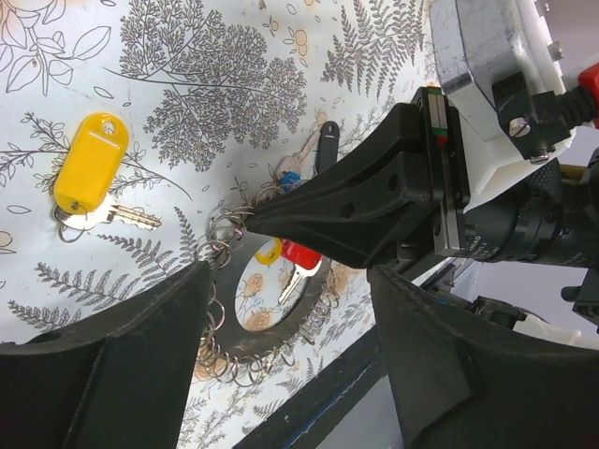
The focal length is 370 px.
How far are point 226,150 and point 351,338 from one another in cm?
29.5

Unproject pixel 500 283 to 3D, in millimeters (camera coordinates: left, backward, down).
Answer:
(-456, -799, 123)

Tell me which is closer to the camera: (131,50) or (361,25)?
(131,50)

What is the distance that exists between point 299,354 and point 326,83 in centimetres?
24.8

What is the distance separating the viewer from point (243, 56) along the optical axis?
0.700 ft

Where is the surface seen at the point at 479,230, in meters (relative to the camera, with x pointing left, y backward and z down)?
(-0.093, -0.180, 0.001)

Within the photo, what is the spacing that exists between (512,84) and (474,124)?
2.1 centimetres

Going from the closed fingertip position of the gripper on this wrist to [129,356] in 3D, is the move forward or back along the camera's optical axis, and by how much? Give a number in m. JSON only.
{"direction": "back", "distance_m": 0.071}

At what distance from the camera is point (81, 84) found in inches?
6.21

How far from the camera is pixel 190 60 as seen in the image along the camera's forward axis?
0.190 metres

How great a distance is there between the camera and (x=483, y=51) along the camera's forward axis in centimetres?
10.3

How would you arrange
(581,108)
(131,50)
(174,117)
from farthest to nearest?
(174,117)
(131,50)
(581,108)

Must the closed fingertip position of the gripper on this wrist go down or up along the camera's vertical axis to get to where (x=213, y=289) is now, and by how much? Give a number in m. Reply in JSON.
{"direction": "down", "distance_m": 0.024}

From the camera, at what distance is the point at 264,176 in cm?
25.3

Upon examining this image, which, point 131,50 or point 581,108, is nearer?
point 581,108

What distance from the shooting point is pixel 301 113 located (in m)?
0.262

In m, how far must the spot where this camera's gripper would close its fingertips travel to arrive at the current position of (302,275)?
0.173

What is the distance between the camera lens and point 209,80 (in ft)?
0.661

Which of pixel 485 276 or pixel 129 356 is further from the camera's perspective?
pixel 485 276

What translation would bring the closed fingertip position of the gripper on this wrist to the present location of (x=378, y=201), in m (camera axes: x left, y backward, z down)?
(-0.040, -0.016, -0.030)

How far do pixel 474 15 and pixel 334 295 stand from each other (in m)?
0.295

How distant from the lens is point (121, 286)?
0.199 m

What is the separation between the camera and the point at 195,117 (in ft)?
0.663

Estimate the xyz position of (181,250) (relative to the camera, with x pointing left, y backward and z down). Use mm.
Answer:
(67, -221, 13)

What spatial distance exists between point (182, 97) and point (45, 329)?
13.5 centimetres

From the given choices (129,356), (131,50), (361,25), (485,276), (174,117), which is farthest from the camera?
(485,276)

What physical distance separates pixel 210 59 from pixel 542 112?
6.31 inches
